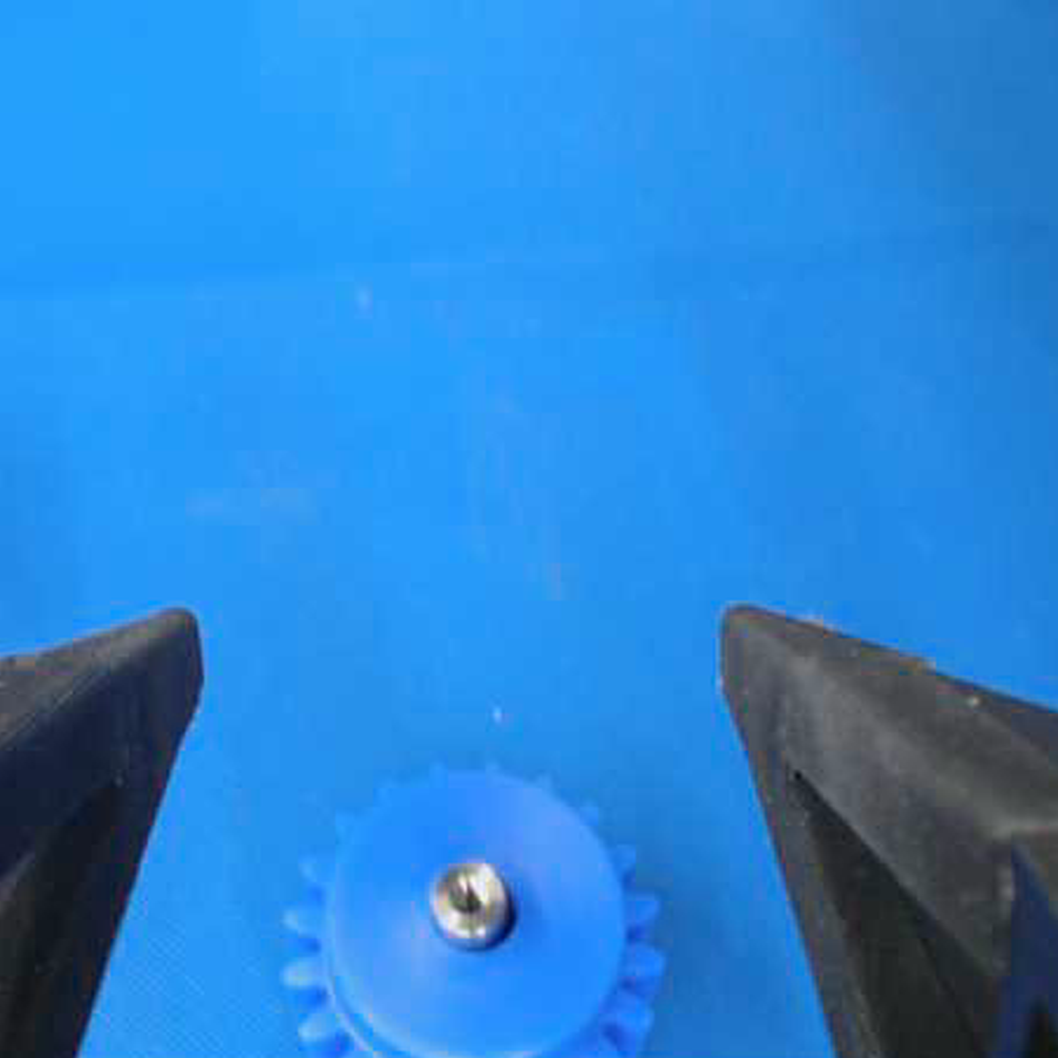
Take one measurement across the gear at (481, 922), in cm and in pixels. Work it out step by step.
Physical size ≈ 6.2 cm
Endpoints: (286, 925), (655, 921)
Apparent size = √((655 - 286)² + (925 - 921)²) = 369 px
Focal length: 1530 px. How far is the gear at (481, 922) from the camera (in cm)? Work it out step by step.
Distance from the camera = focal length · physical size / apparent size = 1530 · 6.2 / 369 = 25.7 cm
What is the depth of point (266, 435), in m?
0.347
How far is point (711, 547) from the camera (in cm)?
33.0
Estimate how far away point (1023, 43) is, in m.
0.427
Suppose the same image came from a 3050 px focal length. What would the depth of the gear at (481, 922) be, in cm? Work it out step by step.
Distance from the camera = focal length · physical size / apparent size = 3050 · 6.2 / 369 = 51.2 cm
